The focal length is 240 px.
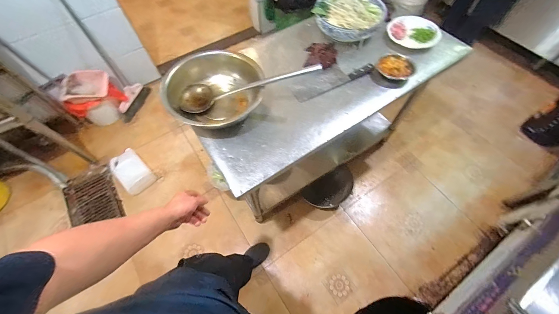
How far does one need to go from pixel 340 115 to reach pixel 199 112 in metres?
0.518

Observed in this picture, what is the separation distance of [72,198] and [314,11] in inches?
70.91

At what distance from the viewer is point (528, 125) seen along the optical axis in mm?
2067

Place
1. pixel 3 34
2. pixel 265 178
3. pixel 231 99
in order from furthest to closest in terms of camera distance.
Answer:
pixel 3 34
pixel 231 99
pixel 265 178

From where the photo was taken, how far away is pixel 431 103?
1982mm

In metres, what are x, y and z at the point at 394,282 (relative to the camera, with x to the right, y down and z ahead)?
(0.678, 0.738, 1.413)

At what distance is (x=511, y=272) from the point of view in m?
0.802

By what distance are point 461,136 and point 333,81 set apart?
4.656 ft

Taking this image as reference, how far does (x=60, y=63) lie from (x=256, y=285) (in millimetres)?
1823

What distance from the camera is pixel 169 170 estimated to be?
5.459ft

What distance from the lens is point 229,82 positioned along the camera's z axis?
941mm

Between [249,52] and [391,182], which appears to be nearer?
[249,52]

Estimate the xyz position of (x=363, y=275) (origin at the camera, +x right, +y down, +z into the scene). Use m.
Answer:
(0.493, 0.700, 1.411)

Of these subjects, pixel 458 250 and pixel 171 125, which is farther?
pixel 171 125

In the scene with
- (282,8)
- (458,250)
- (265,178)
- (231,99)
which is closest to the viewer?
(265,178)

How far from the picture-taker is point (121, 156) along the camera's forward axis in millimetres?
1570

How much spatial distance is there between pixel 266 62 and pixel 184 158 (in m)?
1.007

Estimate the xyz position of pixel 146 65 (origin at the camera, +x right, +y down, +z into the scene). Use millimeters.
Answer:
(-1034, -713, 1859)

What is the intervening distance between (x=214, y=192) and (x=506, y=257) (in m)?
1.472

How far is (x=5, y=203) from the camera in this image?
4.908 ft

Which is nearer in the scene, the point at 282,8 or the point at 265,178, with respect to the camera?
the point at 265,178

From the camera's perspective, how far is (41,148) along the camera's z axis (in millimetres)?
1674

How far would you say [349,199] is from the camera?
1.609 metres
